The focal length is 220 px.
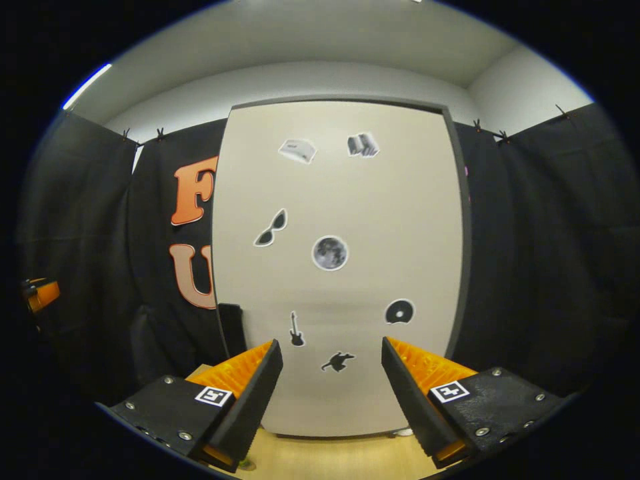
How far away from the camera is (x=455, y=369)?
0.077 metres

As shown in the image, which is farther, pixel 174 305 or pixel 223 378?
pixel 174 305

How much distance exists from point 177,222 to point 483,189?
4.400 feet

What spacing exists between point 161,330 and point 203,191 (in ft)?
2.063

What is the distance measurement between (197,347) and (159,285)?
330 millimetres

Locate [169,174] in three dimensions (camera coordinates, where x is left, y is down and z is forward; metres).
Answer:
(0.681, -0.338, 0.742)

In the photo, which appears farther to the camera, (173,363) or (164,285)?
(164,285)

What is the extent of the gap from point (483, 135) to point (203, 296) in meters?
1.577

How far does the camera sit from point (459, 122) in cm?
82.6

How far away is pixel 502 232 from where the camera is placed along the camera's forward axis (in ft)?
2.398

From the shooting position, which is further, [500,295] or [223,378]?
[500,295]

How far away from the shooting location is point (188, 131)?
74.9cm

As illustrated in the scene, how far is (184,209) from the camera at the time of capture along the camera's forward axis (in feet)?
2.339

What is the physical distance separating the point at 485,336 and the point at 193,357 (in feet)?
4.428

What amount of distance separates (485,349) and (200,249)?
141.8 centimetres

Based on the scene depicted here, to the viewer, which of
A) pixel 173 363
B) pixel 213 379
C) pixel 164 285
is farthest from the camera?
pixel 164 285

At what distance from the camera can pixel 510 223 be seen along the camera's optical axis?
72.3 cm

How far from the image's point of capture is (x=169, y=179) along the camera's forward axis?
738mm

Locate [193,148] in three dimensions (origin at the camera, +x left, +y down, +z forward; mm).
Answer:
(559, -460, 741)

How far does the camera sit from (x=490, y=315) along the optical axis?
2.362ft

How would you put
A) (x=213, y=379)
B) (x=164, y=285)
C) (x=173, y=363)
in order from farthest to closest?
(x=164, y=285)
(x=173, y=363)
(x=213, y=379)

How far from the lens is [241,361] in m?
0.103

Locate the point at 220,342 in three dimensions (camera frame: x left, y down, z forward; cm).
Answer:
(41.8, 47.6, 72.2)
